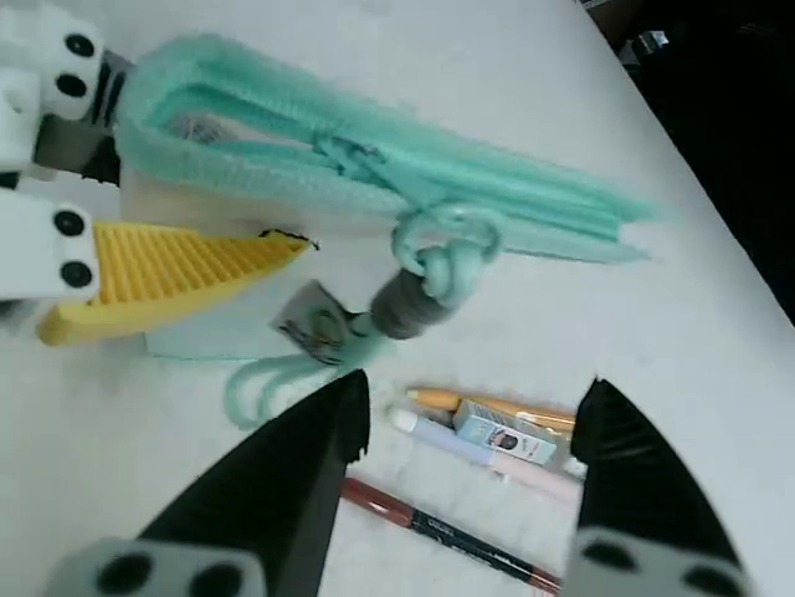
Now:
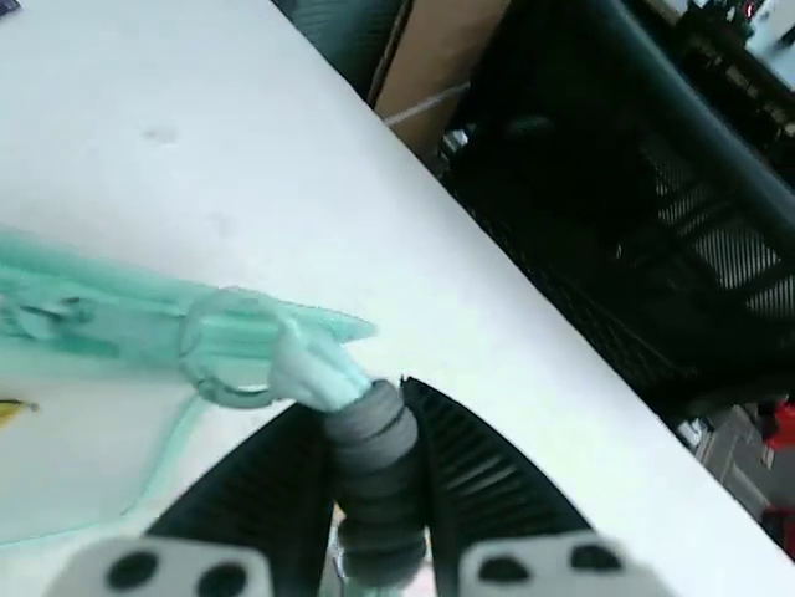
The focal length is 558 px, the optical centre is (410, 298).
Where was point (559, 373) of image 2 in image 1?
[759, 335]
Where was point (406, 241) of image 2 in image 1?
[620, 162]
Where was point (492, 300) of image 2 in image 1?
[702, 242]
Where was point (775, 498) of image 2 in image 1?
out of view
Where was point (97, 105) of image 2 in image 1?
out of view
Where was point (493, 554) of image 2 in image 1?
on the gripper
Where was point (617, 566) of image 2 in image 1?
on the gripper
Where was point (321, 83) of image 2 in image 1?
out of view
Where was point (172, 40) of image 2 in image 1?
out of view
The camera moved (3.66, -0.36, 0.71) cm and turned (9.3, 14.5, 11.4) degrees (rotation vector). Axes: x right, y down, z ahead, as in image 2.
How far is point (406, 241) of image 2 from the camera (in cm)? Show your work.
Match in image 1: (620, 162)
Lens distortion: small
Without the rotation = (620, 162) rotated by (-9.3, -14.5, -11.4) degrees = (447, 238)
Parallax in x = 447 − 406 = 41 px
Pixels from centre = 447 − 410 = 37 px
Depth = (focal length × move right − pixels from centre × move ahead) ÷ parallax = (558 × 3.66 − 37 × 0.71) ÷ 41 = (2042.28 − 26.27) ÷ 41 = 2016.01 ÷ 41 = 49.2 cm
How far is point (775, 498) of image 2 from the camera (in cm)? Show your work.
Match in image 1: out of view, so can't triangulate
Depth ≈ 160.5 cm
